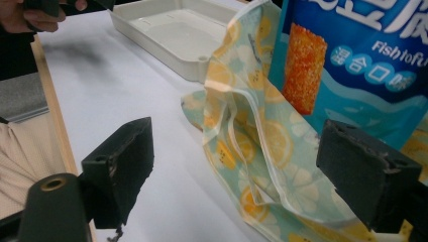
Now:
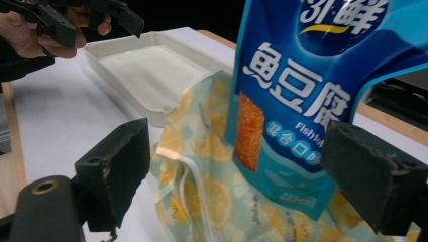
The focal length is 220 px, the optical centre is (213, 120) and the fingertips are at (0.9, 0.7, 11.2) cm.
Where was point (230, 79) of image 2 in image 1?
[278, 15]
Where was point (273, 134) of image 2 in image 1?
[340, 62]
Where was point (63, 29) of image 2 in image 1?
out of view
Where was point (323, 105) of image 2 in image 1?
[418, 11]
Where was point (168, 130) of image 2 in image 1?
[214, 64]
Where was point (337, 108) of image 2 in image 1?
out of view
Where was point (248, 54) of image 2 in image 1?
out of view
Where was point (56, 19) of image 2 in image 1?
out of view
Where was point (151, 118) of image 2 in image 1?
[185, 71]
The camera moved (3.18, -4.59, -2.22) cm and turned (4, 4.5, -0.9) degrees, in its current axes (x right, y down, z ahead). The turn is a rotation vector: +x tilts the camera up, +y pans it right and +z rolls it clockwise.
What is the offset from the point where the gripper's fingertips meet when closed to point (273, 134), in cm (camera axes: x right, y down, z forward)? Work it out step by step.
Match in image 1: (340, 62)
Lens distortion: small
With the camera's turn undone = (340, 62) rotated by (-4, -4.5, 0.9) degrees = (317, 82)
Disparity in y = 82 - 134 = -52 px
Pixels from centre = 82 - 120 = -38 px
Depth = (focal length * move down - pixels from centre * move ahead) / disparity = (220 * (-4.59) - (-38) * (-2.22)) / (-52) = (-1009.8 - 84.36) / (-52) = -1094.16 / (-52) = 21.0 cm
Right of the camera = (x - centre x) * depth / focal length = (273 - 213) * 21.0 / 220 = 5.7 cm
Down from the camera = (y - centre y) * depth / focal length = (134 - 120) * 21.0 / 220 = 1.3 cm
Offset = (right, down, depth) - fingertips = (5.7, 1.3, 21.0) - (0.9, 0.7, 11.2) = (4.8, 0.6, 9.8) cm
Between the fingers? no
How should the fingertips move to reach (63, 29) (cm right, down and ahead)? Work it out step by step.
Match in image 1: out of view, so can't triangulate
Depth: about 20.7 cm
Right of the camera: about -14.3 cm
Down from the camera: about -8.7 cm
Offset = (right, down, depth) - fingertips = (-14.3, -8.7, 20.7) - (0.9, 0.7, 11.2) = (-15.2, -9.4, 9.5) cm
Between the fingers? no
